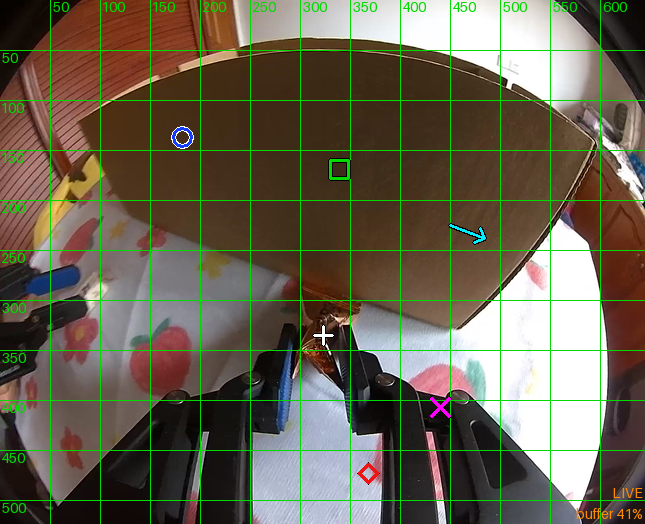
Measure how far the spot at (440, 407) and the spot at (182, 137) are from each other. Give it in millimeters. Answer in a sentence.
A string stretched from the spot at (440, 407) to the spot at (182, 137) would measure 146 mm.
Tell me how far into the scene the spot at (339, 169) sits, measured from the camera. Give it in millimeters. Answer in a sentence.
The distance between the lens and the spot at (339, 169) is 75 mm.
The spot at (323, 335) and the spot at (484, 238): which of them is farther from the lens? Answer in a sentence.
Between the spot at (323, 335) and the spot at (484, 238), the object deeper in the scene is the spot at (323, 335).
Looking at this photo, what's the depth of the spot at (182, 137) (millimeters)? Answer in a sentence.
The distance from the camera to the spot at (182, 137) is 86 mm.
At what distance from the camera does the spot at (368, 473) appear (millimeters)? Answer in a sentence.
The estimated depth of the spot at (368, 473) from the camera is 85 mm.
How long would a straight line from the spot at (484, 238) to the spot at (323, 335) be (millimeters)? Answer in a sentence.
Measured in 3D, the distance from the spot at (484, 238) to the spot at (323, 335) is 79 mm.
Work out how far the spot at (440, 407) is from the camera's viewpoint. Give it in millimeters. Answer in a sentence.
The spot at (440, 407) has a depth from the camera of 67 mm.
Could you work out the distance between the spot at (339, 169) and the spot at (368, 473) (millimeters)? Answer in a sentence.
The spot at (339, 169) and the spot at (368, 473) are 129 mm apart.
